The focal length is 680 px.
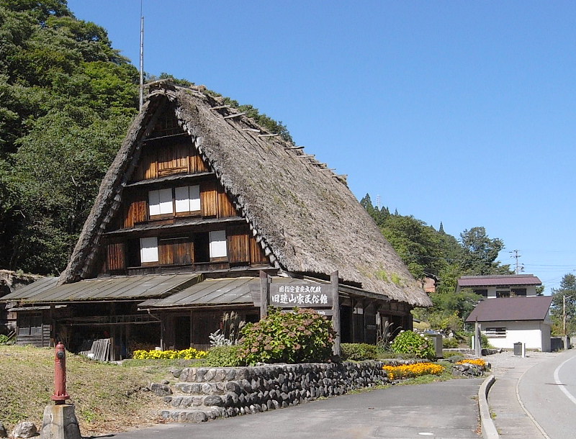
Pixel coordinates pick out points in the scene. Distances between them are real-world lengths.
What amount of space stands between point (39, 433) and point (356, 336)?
63.9 ft

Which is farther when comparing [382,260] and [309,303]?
[382,260]

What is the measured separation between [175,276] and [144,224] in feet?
9.86

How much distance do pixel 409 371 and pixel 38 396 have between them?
15.0m

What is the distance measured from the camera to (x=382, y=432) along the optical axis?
36.8 ft

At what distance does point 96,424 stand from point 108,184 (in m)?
17.9

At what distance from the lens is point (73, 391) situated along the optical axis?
12.5 m

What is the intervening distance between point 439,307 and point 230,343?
60.5 m

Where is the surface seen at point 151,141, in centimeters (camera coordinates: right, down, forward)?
(-574, -329, 2853)

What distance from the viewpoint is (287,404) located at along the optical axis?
15.8 meters

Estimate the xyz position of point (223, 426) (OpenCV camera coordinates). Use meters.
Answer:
(-1.15, 3.68, 12.05)

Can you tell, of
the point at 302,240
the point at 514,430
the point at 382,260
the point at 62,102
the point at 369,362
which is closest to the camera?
the point at 514,430

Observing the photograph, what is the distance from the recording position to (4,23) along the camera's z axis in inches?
2643

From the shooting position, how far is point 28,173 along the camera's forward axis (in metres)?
38.5

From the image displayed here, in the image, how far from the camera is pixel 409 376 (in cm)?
2402

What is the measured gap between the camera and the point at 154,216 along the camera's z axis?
28.5 metres

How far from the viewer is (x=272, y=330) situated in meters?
17.4

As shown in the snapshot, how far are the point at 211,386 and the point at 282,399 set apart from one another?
2353 millimetres

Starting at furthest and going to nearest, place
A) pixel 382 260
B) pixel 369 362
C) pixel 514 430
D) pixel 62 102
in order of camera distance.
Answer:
pixel 62 102 > pixel 382 260 > pixel 369 362 > pixel 514 430

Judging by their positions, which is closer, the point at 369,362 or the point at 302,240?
the point at 369,362

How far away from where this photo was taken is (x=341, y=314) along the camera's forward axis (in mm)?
29781

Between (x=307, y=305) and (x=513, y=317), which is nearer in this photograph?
(x=307, y=305)

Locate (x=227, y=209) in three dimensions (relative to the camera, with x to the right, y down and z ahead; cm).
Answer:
(-241, -41, 2688)
